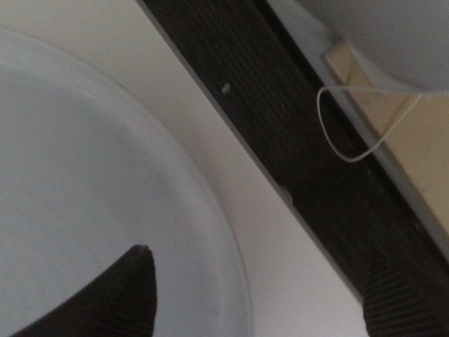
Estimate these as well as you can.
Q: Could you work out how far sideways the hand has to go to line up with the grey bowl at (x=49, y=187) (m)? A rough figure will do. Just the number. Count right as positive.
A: -0.07
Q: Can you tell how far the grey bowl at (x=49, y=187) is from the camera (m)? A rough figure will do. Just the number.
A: 0.14
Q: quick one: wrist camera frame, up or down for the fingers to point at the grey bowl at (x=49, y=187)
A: up
